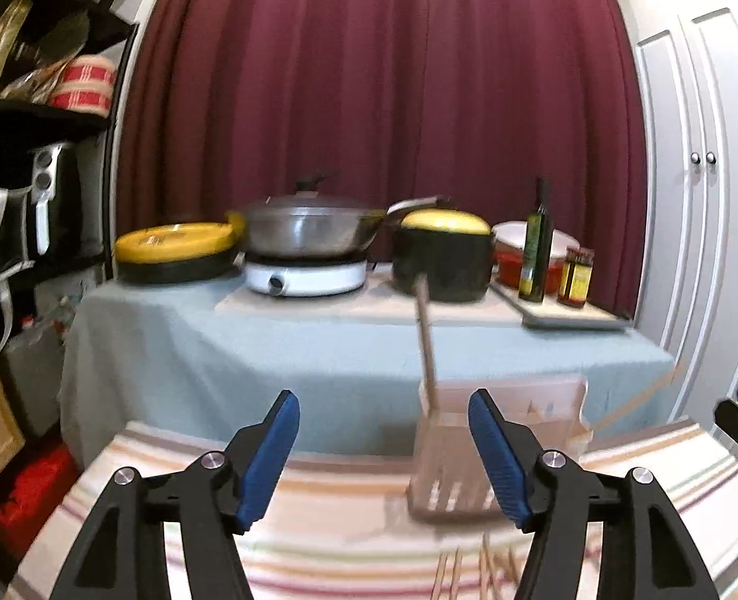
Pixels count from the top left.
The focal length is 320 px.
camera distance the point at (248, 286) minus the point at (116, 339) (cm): 18
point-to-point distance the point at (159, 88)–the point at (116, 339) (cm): 86
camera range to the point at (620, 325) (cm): 54
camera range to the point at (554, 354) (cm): 50
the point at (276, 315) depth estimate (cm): 55
